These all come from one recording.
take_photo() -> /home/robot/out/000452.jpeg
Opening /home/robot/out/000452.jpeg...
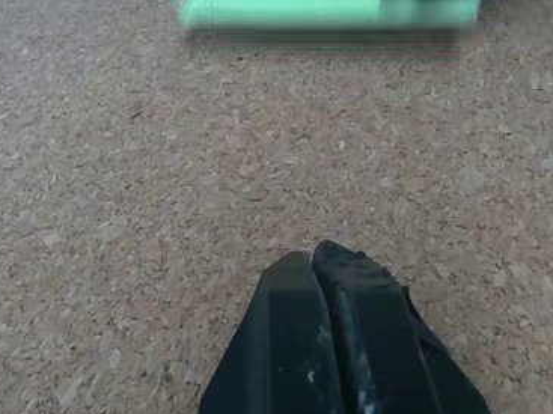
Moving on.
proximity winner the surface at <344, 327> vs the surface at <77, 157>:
surface at <344, 327>
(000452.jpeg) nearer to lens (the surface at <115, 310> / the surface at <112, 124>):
surface at <115, 310>
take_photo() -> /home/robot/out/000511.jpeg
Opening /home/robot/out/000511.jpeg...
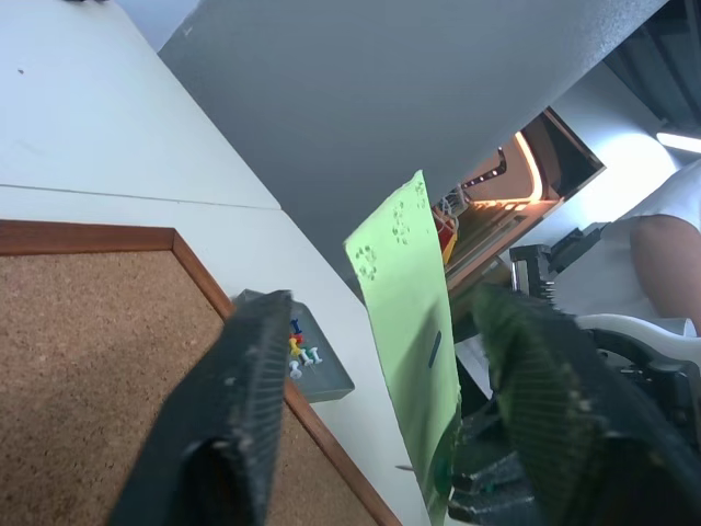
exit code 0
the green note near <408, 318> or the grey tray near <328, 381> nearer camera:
green note
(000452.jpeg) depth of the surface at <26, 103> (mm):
156
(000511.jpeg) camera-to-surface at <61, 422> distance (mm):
153
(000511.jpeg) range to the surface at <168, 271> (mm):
273
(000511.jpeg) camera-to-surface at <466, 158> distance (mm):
862
